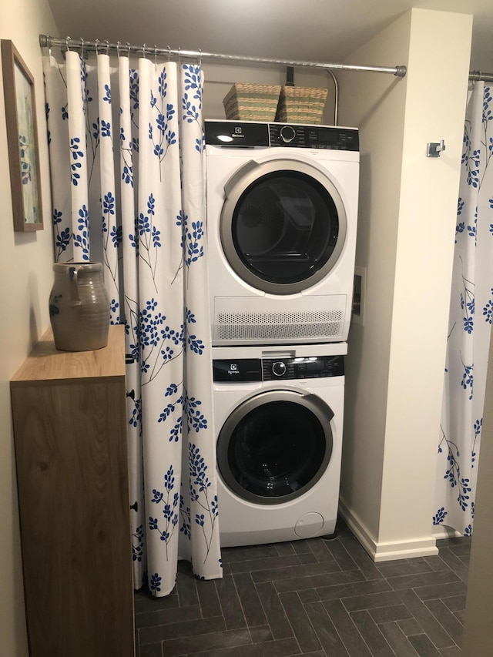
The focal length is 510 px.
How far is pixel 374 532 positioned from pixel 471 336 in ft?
3.30

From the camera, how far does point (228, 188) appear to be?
2.07 metres

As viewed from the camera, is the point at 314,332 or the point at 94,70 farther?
the point at 314,332

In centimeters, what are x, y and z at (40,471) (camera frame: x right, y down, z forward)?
(-49, 34, 121)

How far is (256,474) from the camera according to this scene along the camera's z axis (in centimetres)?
236

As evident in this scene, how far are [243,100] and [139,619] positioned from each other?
2098mm

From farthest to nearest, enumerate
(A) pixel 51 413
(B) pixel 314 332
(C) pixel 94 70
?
(B) pixel 314 332 → (C) pixel 94 70 → (A) pixel 51 413

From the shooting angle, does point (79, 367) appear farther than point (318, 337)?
No

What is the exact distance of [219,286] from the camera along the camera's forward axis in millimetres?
2133

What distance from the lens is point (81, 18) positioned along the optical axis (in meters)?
2.05

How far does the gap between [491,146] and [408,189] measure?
1.85 ft

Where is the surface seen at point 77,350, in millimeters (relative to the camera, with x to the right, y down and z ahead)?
(-460, 59, 1393)

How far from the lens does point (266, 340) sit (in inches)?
89.4

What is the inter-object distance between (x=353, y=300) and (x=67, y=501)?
5.49 ft

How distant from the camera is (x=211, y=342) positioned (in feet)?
7.04

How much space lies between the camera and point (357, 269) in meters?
2.45

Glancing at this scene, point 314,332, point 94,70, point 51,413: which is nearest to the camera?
point 51,413

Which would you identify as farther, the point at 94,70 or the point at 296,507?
the point at 296,507

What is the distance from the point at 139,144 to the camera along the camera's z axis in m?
1.88

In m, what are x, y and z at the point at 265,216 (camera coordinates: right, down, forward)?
(0.08, -0.48, 2.18)

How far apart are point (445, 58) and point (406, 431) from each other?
1541mm

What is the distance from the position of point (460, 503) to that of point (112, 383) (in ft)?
6.58

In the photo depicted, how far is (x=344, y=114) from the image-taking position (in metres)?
2.58
